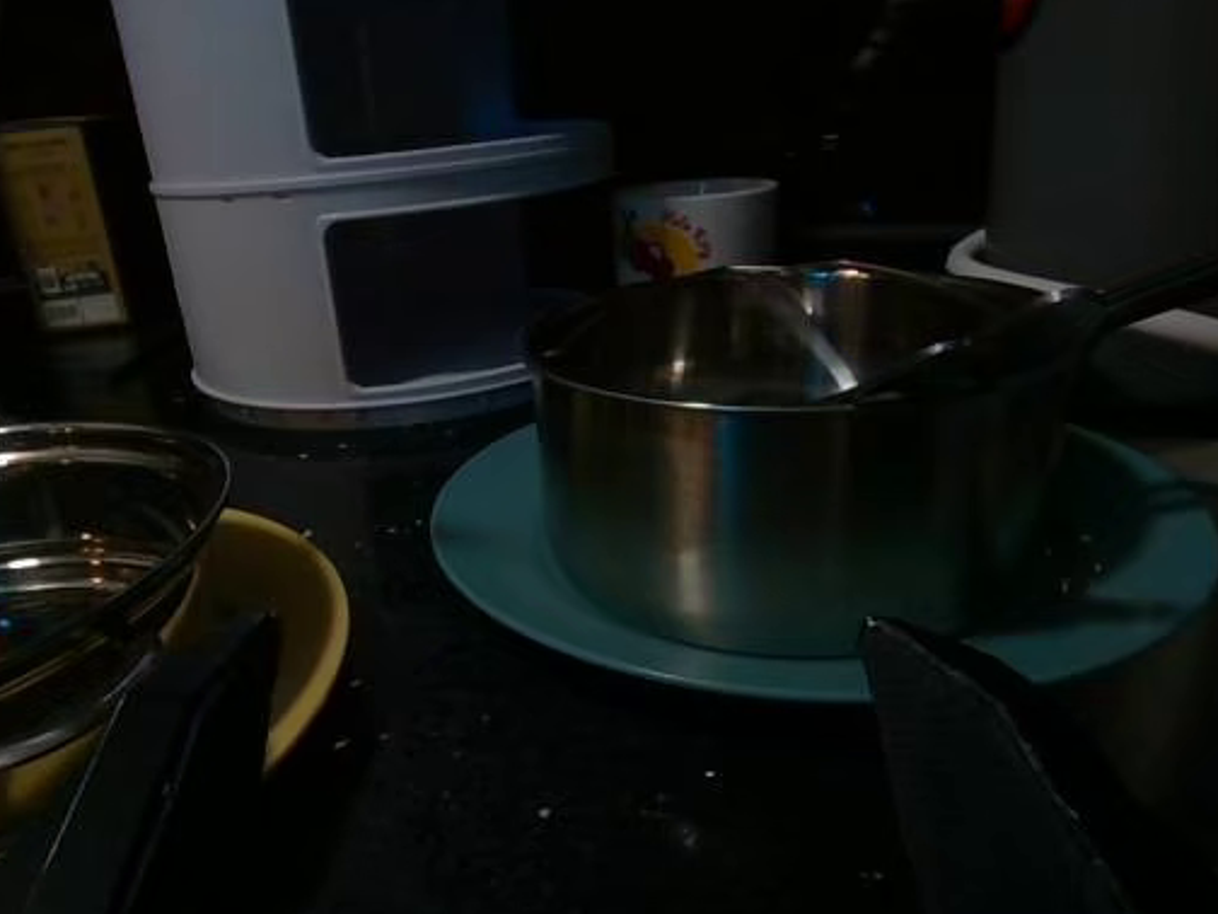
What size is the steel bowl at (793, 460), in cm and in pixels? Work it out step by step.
True size ≈ 12.9 cm
Edges: (545, 477), (1056, 444)
Apparent size = sqrt((1056 - 545)^2 + (477 - 444)^2) = 512 px
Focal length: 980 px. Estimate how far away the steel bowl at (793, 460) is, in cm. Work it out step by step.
Depth = focal length * true size / apparent size = 980 * 12.9 / 512 = 24.7 cm
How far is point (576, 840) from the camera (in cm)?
20.2
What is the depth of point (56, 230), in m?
0.695
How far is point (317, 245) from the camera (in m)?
0.416
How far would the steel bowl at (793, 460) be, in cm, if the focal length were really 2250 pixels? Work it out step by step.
Depth = focal length * true size / apparent size = 2250 * 12.9 / 512 = 56.7 cm
